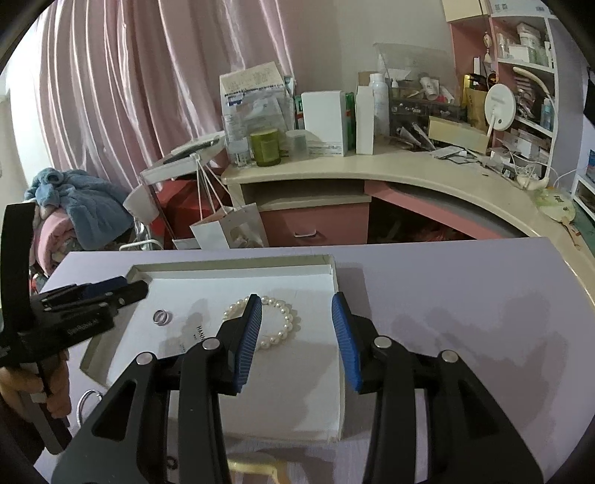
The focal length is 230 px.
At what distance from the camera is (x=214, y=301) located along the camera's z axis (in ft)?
0.821

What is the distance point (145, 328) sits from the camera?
0.226 m

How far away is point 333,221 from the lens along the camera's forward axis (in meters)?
0.658

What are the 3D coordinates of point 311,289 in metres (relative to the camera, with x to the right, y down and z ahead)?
(0.015, 0.051, 0.247)

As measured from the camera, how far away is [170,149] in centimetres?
84.1

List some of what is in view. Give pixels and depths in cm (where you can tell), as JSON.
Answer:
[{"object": "bracelet", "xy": [277, 324]}, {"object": "ring", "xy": [162, 317]}, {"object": "cluttered curved desk", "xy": [409, 168], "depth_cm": 51.0}, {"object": "silver bangle", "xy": [86, 404]}, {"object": "paper bag", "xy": [227, 231], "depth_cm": 57.0}]

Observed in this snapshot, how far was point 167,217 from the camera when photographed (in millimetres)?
643

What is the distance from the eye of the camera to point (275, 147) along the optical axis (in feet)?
1.889

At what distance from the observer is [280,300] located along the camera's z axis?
0.241m

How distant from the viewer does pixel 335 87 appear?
0.744 meters

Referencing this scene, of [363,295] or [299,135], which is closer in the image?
[363,295]

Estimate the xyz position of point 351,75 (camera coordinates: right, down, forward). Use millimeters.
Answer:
(212, -651, 703)

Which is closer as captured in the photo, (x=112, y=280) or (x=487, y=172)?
(x=112, y=280)

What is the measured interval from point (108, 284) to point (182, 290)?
10.6 cm

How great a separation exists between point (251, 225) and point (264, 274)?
37.3cm

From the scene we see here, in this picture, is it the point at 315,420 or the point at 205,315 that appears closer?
the point at 315,420

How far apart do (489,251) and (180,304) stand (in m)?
0.423

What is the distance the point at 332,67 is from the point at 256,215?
2.133ft
